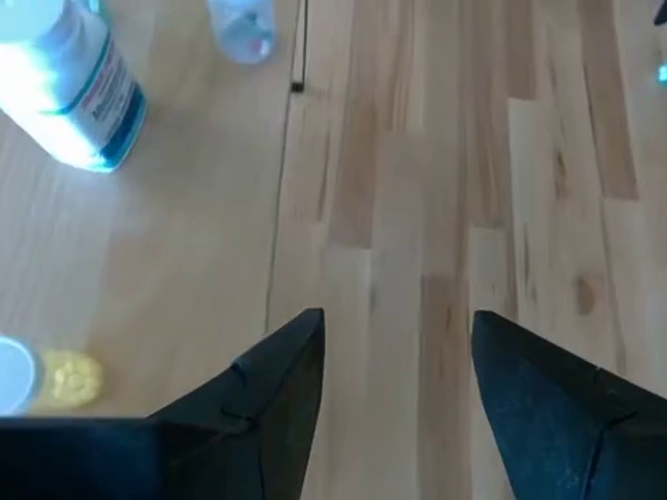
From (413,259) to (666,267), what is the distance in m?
0.245

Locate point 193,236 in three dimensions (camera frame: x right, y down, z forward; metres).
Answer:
(-0.069, -0.007, 0.229)

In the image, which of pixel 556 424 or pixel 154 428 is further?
pixel 556 424

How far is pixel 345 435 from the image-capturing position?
1.132 ft

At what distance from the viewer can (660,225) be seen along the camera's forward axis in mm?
412

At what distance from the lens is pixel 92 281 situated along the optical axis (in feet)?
0.724

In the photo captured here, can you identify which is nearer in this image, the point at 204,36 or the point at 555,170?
the point at 204,36

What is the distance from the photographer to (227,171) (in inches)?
9.45

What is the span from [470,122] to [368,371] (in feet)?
0.835

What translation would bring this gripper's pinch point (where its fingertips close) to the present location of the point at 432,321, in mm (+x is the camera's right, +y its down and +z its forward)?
(66, 40, 265)

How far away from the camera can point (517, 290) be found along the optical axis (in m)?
0.385

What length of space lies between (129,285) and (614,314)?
388mm

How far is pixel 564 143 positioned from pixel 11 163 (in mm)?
440

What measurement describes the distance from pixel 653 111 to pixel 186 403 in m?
0.552

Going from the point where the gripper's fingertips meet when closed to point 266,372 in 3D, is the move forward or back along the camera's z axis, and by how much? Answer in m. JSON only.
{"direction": "back", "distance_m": 0.036}

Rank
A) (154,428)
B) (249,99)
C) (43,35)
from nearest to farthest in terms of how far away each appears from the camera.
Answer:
(154,428) → (43,35) → (249,99)

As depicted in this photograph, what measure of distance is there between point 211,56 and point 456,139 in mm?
248

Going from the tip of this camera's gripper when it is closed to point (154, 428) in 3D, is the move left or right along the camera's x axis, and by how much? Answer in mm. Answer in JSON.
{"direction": "left", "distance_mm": 32}

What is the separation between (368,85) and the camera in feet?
1.422

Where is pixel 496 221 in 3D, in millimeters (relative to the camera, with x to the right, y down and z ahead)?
(150, -26, 402)

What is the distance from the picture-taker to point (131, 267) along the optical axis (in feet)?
0.733

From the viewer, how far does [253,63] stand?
0.851 ft

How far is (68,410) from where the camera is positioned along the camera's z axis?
8.10 inches

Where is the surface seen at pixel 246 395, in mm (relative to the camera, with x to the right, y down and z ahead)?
(-12, 21, 65)

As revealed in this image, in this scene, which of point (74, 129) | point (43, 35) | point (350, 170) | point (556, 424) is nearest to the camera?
point (556, 424)

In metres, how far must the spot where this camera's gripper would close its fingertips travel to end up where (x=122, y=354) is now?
0.157

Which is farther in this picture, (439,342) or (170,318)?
(439,342)
